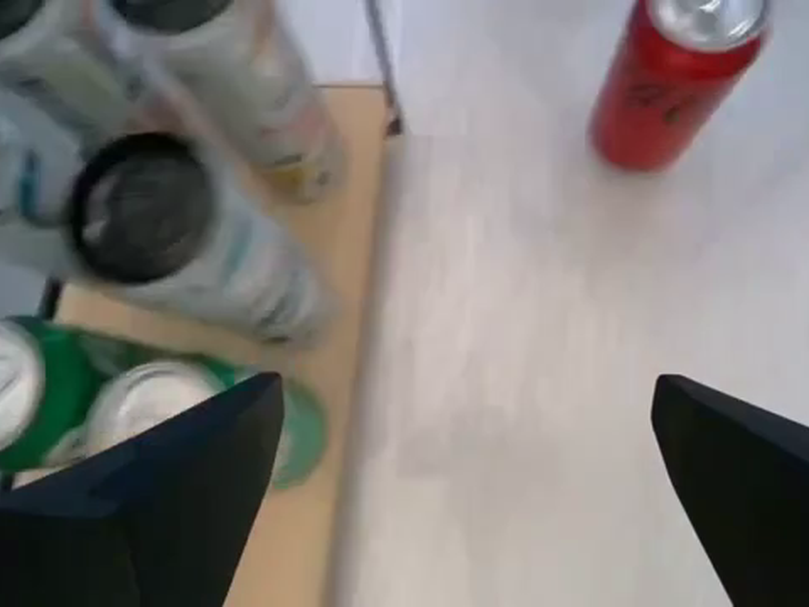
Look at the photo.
If the red can @ <690, 48> and the green can @ <12, 376> were accidentally swapped, on which side of the green can @ <12, 376> would the red can @ <690, 48> then be, right or left?
=> Left
If the image were wrongly displayed as its mirror image, which way would one look from the green can @ <12, 376> to find the red can @ <690, 48>, right or left?
=> Left
If the gripper ignored the item closer to the image's bottom edge, which of the red can @ <690, 48> or the green can @ <12, 376> would it pick?
=> The red can
Plotting raw top-origin pixel (x, y) centers on a standard y-up chart, which point sits nearer the chart's top, the green can @ <12, 376> or the red can @ <690, 48>?
=> The green can
